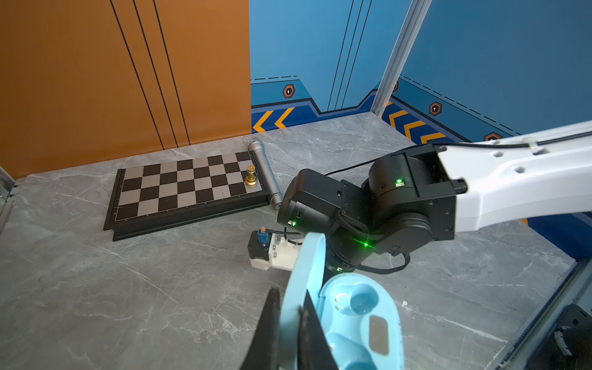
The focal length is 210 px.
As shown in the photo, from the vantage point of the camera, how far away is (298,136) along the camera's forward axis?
715 millimetres

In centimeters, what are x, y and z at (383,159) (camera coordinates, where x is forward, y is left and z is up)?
(22.5, -10.3, 2.2)

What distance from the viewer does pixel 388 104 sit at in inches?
35.80

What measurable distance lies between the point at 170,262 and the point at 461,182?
444 mm

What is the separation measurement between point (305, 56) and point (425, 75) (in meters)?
0.456

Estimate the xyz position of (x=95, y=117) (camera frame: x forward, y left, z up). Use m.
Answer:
(0.496, 0.463, 0.141)

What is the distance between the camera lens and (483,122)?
2.087 feet

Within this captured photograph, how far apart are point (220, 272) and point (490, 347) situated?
480 millimetres

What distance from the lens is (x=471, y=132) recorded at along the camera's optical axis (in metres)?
0.669

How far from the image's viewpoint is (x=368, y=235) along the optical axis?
0.689ft

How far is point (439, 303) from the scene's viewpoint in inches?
15.35

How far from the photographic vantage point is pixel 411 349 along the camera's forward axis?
336 millimetres

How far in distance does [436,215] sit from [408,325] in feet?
0.936

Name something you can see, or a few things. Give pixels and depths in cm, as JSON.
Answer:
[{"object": "grey metal cylinder", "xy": [266, 170], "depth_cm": 53.5}, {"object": "chessboard", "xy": [179, 189], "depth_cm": 45.6}]

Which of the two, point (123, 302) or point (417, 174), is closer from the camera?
point (417, 174)

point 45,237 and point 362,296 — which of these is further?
point 45,237

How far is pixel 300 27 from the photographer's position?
58.9cm

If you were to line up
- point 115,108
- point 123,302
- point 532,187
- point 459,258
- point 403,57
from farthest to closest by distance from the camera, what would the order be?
point 403,57
point 115,108
point 459,258
point 123,302
point 532,187
